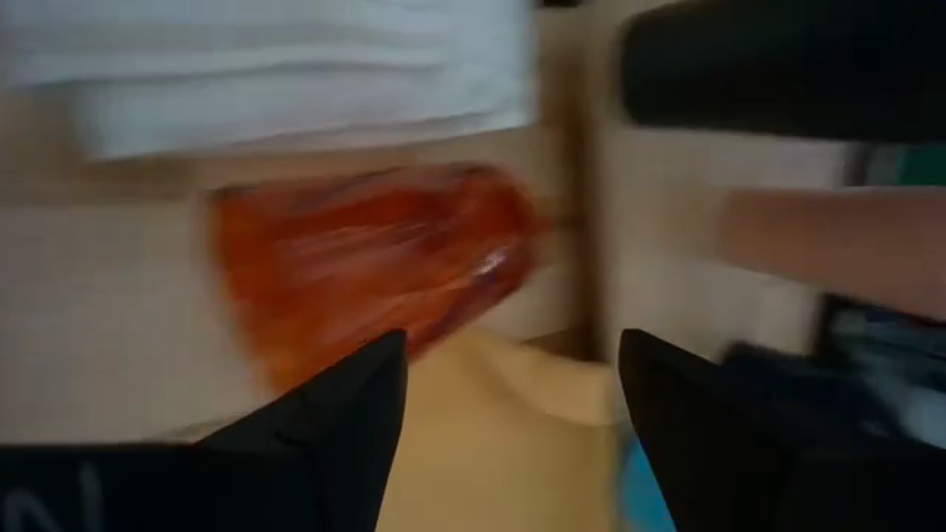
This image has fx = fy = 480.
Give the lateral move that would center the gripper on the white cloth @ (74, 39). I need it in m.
left by 0.139

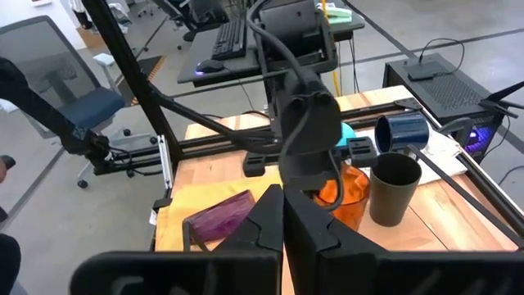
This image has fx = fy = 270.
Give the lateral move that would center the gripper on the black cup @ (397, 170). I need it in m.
right by 0.234

